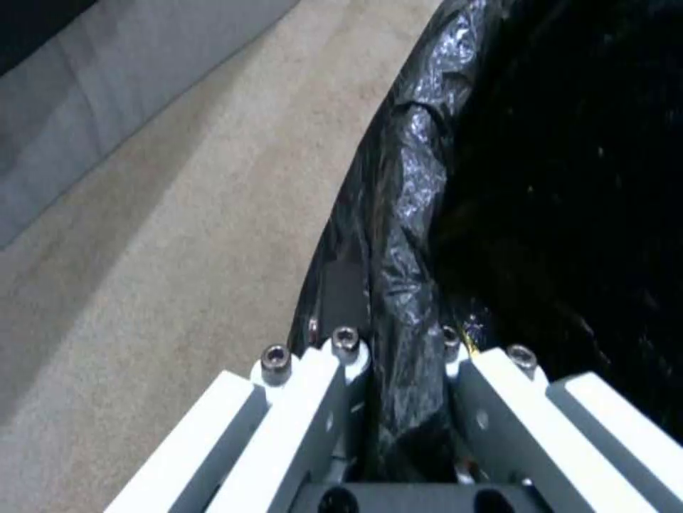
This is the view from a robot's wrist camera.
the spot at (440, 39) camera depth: 127 millimetres
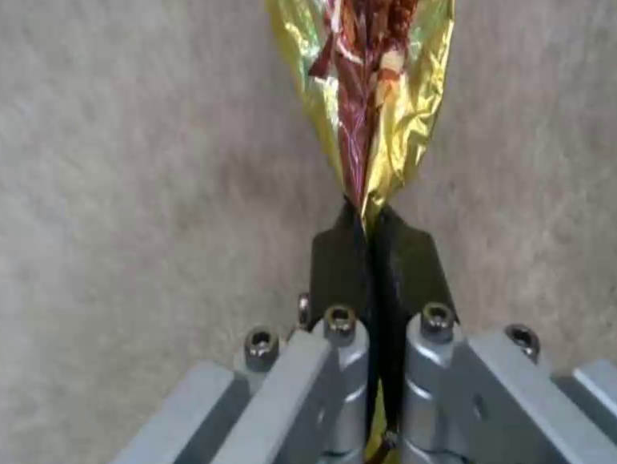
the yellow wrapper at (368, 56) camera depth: 122 millimetres
